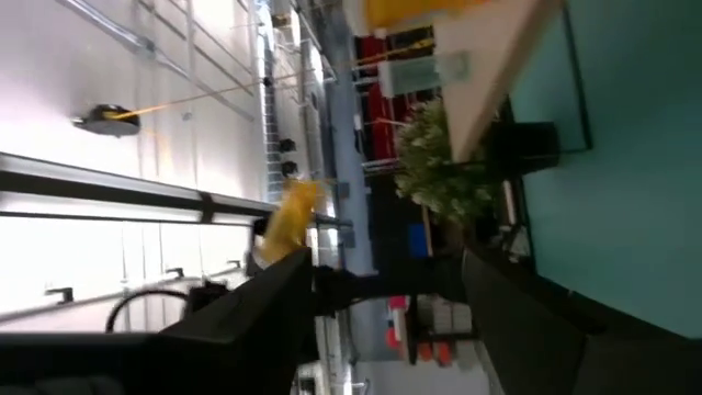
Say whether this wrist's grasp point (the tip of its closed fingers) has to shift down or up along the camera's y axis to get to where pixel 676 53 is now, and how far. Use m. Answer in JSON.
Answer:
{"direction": "up", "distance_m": 0.123}

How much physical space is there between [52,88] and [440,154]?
2644 millimetres

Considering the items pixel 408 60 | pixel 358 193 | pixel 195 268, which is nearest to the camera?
pixel 408 60

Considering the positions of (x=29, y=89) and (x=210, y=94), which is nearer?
(x=29, y=89)

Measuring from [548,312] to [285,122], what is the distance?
195.42 inches

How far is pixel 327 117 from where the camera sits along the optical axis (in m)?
5.03

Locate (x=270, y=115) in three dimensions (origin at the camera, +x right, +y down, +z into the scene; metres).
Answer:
(-1.017, -1.034, 4.394)

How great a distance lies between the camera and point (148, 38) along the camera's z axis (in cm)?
293.0

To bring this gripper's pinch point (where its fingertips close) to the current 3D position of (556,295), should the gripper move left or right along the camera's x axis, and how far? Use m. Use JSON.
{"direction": "right", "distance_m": 0.030}

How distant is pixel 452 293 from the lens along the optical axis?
24.19 inches

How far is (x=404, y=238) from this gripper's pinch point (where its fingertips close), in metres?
4.28

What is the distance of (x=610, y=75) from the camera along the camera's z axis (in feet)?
1.09

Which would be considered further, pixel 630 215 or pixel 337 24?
pixel 337 24

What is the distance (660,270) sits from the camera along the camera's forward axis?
0.29m

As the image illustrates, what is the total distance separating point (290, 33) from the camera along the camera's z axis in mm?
4877

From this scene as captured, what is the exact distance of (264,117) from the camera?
4331mm

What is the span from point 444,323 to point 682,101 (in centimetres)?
251.1

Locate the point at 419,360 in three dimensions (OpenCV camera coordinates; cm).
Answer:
(48.3, 115.9, 253.9)

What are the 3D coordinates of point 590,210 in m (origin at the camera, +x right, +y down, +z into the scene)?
(0.268, 0.012, 0.395)

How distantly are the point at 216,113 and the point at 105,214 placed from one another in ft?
7.92

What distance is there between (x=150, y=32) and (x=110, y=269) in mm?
1974

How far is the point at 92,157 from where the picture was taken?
2337 millimetres

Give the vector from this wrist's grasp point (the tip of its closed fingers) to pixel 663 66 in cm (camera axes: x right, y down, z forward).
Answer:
(22.3, -11.8, 15.5)

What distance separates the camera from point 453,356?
2.46m

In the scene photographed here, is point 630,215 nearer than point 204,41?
Yes

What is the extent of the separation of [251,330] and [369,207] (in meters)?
4.61

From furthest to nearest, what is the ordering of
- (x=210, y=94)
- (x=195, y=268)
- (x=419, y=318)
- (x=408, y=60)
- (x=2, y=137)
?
1. (x=210, y=94)
2. (x=195, y=268)
3. (x=419, y=318)
4. (x=2, y=137)
5. (x=408, y=60)
